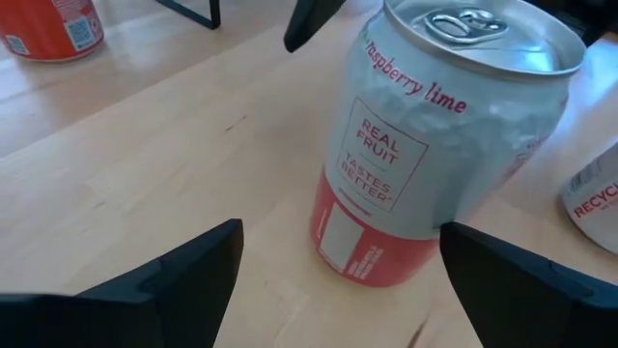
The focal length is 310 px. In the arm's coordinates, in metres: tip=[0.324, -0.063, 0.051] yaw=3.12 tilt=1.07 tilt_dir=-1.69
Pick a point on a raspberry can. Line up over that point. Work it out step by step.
Raspberry can: at (435, 145)
Going straight down, the gripper lands at: (311, 293)
Offset right in the image ≈ 0.015 m
Offset up in the image ≈ 0.002 m
Image right, in the arm's axes = (cos(yaw), sin(yaw)) = (cos(3.12), sin(3.12)) = (-1.000, 0.022)
Image up, in the arm's axes = (-sin(yaw), cos(yaw)) = (-0.022, -1.000)
Move = offset right × image right + offset up × image up = 0.015 × (-1.000, 0.022) + 0.002 × (-0.022, -1.000) = (-0.015, -0.002) m
Goal = tip + move = (0.324, -0.063) + (-0.015, -0.002) = (0.309, -0.065) m
Length of the move = √((-0.015)² + (-0.002)²) = 0.015 m
Lined up before the move (within 0.02 m)? 0.015 < 0.02, so yes
